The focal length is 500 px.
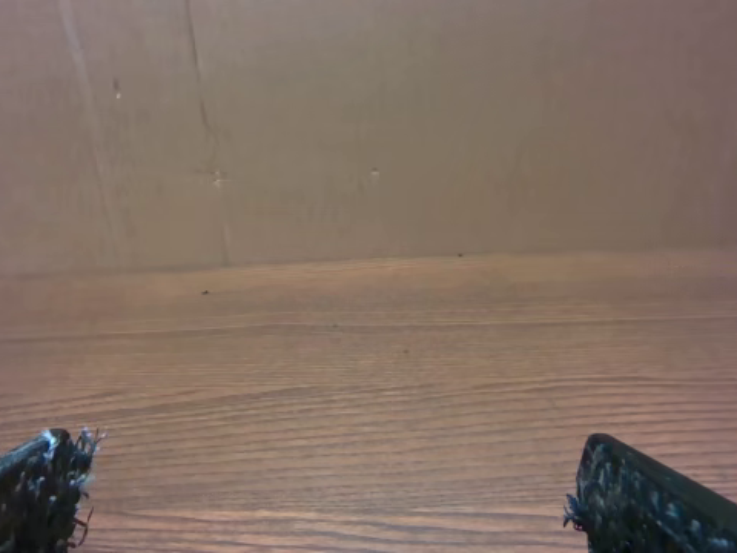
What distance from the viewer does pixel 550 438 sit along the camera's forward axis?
35.1cm

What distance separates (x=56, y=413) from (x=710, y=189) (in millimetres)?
728

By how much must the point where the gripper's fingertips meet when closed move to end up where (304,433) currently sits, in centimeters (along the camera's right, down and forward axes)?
(-4.1, 8.1, 26.7)

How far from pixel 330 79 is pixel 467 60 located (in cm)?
15.1

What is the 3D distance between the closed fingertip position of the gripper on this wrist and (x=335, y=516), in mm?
232

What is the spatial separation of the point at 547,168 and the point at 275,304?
35.4 centimetres

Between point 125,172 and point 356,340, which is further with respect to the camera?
point 125,172

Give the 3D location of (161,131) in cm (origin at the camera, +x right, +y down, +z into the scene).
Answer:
(-24.6, -17.2, 57.4)

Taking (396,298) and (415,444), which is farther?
(396,298)

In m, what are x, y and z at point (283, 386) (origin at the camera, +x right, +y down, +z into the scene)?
(-0.072, 0.091, 0.412)

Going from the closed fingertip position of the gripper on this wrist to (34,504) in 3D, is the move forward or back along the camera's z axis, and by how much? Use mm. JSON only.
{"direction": "back", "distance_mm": 19}

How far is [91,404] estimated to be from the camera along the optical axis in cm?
39.8

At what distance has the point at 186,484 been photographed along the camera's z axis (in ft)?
1.057

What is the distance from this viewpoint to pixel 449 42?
538 millimetres

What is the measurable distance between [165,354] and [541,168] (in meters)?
0.464

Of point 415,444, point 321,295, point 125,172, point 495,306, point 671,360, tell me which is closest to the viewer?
point 415,444

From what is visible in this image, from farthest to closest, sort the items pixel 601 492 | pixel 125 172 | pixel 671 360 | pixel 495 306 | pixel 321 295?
pixel 125 172 → pixel 321 295 → pixel 495 306 → pixel 671 360 → pixel 601 492

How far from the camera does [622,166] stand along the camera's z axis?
598 mm

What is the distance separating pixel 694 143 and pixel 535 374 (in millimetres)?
374

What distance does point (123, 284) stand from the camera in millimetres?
604

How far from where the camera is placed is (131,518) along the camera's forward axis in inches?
11.82

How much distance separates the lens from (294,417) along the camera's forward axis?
37.9cm

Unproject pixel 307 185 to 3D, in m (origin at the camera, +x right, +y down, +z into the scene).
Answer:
(-0.075, -0.111, 0.603)

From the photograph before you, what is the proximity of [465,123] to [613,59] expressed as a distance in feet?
0.545

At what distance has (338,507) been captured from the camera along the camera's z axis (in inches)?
12.02

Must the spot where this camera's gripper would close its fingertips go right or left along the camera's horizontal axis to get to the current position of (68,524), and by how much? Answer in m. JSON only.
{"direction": "left", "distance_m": 0.048}

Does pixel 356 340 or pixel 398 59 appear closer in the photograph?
pixel 356 340
